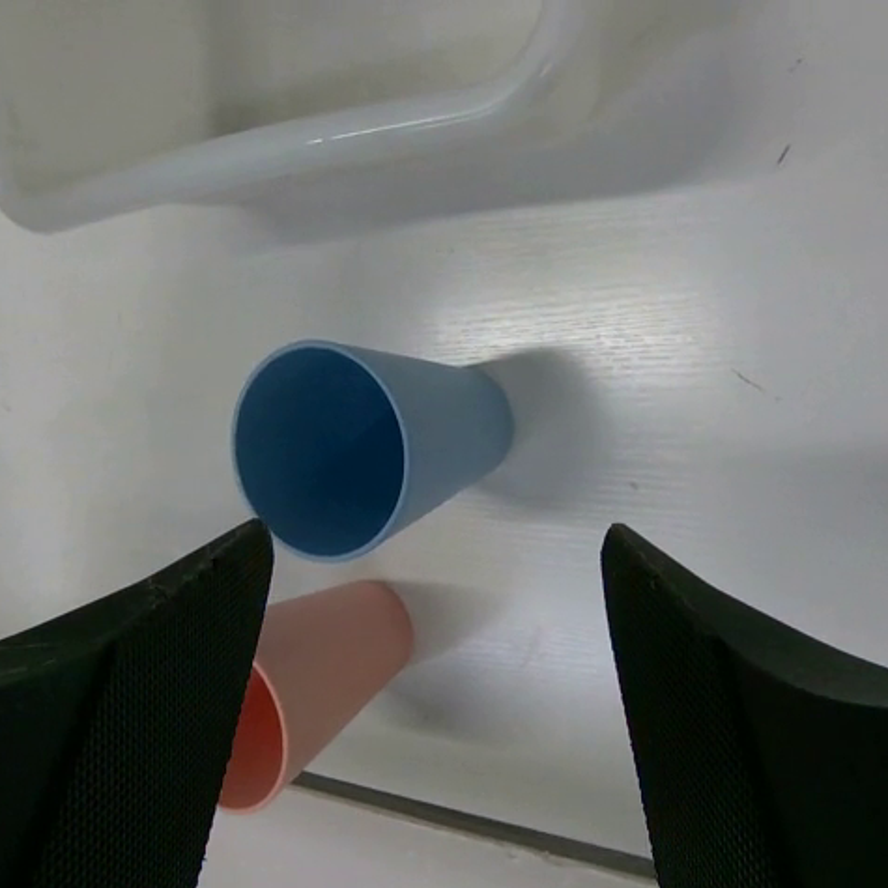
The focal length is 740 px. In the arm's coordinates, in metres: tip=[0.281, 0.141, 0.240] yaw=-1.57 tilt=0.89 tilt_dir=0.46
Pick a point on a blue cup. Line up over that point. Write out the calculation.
Blue cup: at (358, 440)
Spot straight below the gripper: (680, 441)
Error right in the image ≈ -0.135 m
Error up in the image ≈ 0.000 m
Image right, in the arm's axes = (cos(yaw), sin(yaw)) = (cos(-1.57), sin(-1.57)) = (0.001, -1.000)
Image up, in the arm's axes = (-sin(yaw), cos(yaw)) = (1.000, 0.001)
Move = error right · image right + error up · image up = -0.135 · (0.001, -1.000) + 0.000 · (1.000, 0.001) = (0.000, 0.135) m
Goal = tip + move = (0.281, 0.141) + (0.000, 0.135) = (0.281, 0.276) m
Distance to move = √(0.000² + 0.135²) = 0.135 m
Lined up before moving (within 0.02 m)? 0.135 ≥ 0.02, so no
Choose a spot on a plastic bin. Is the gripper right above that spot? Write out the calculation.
Plastic bin: at (116, 103)
Spot straight below the gripper: (680, 441)
Error right in the image ≈ -0.294 m
Error up in the image ≈ 0.179 m
Image right, in the arm's axes = (cos(yaw), sin(yaw)) = (cos(-1.57), sin(-1.57)) = (0.001, -1.000)
Image up, in the arm's axes = (-sin(yaw), cos(yaw)) = (1.000, 0.001)
Move = error right · image right + error up · image up = -0.294 · (0.001, -1.000) + 0.179 · (1.000, 0.001) = (0.179, 0.294) m
Goal = tip + move = (0.281, 0.141) + (0.179, 0.294) = (0.460, 0.435) m
Distance to move = √(0.179² + 0.294²) = 0.344 m
Lined up (within 0.02 m)? 0.344 ≥ 0.02, so no
